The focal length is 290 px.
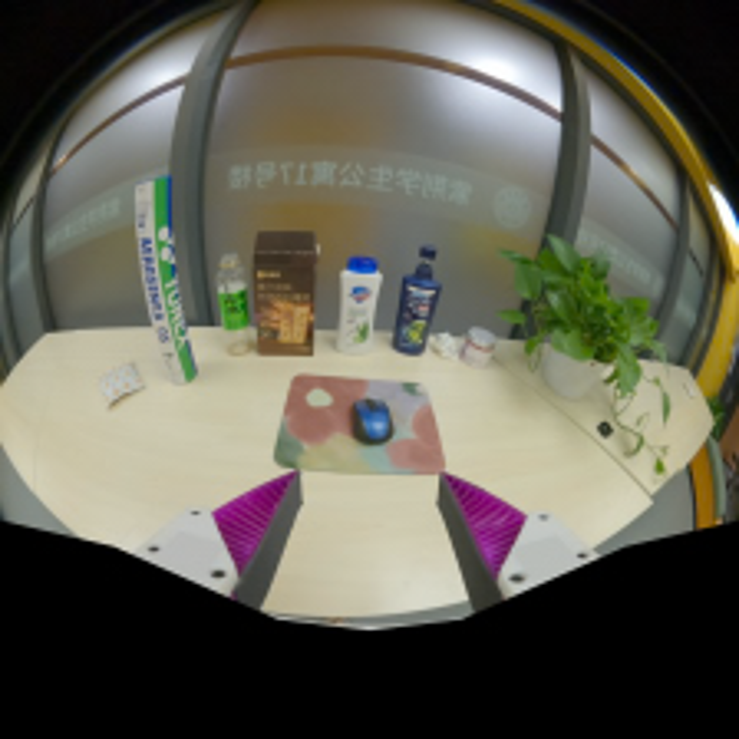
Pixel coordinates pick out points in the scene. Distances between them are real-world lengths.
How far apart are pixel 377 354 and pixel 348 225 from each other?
32.2cm

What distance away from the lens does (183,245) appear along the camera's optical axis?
21.27 inches

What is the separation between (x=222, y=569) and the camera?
0.063 m

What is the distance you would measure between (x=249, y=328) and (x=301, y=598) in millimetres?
501

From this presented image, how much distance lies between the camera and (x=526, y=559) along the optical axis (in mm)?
68

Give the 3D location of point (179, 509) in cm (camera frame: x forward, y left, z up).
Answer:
(29.0, 25.8, -19.2)

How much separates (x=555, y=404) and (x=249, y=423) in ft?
2.088

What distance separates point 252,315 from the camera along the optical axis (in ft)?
2.481

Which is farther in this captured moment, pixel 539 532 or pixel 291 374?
pixel 291 374

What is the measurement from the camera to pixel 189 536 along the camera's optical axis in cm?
7.6

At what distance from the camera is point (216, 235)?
60.7 cm

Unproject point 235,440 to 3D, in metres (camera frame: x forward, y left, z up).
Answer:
(0.405, 0.208, -0.112)

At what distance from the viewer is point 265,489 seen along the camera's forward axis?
0.129 metres

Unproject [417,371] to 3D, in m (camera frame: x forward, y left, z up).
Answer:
(0.598, -0.099, -0.005)

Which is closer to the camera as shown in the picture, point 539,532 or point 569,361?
point 539,532

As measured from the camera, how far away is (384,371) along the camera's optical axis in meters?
0.586

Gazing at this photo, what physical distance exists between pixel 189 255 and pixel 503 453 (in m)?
0.797

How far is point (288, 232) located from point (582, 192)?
75.3 cm

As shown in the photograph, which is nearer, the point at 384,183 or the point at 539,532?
the point at 539,532

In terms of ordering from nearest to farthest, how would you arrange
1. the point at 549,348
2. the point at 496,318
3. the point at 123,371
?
the point at 123,371 < the point at 549,348 < the point at 496,318

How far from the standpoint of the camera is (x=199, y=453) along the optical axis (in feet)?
1.217

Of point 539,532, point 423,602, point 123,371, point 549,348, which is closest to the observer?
point 539,532

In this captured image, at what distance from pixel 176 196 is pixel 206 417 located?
51.1cm
